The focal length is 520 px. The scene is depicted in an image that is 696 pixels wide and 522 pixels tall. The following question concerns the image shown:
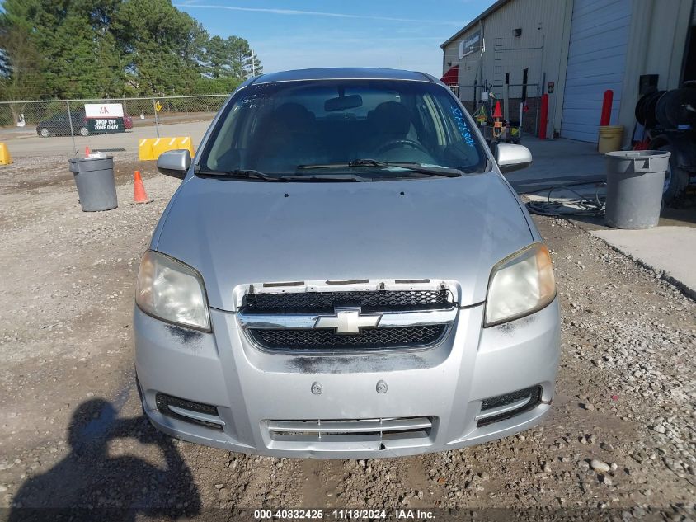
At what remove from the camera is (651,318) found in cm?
401

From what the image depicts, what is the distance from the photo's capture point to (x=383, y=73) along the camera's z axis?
3.69 metres

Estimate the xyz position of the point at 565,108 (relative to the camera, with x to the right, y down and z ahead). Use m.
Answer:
(6.88, -4.83, 16.48)

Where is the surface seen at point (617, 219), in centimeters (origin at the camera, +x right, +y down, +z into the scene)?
(329, -50, 636)

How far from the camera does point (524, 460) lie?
252 centimetres

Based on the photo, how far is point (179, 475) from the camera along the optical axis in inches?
97.5

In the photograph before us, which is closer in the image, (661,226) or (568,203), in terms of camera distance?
(661,226)

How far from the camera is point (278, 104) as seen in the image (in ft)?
11.2

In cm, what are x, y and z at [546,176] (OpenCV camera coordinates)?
(384, -163, 1007)

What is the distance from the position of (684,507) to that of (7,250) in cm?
735

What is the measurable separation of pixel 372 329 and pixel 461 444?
22.8 inches

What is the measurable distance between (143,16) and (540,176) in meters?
62.2

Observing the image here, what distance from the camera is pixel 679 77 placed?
412 inches

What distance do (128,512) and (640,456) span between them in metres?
2.38

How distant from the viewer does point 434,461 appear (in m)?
2.56

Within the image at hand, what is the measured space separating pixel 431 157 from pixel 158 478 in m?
2.24

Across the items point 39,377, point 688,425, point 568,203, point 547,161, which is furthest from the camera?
point 547,161

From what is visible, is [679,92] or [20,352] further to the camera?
[679,92]

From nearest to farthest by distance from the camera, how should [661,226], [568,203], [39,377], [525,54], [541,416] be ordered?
1. [541,416]
2. [39,377]
3. [661,226]
4. [568,203]
5. [525,54]

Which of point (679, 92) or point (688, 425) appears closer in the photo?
point (688, 425)

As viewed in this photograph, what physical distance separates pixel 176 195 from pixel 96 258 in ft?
12.7

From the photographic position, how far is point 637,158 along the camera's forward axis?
5849mm

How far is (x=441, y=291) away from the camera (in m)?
2.02
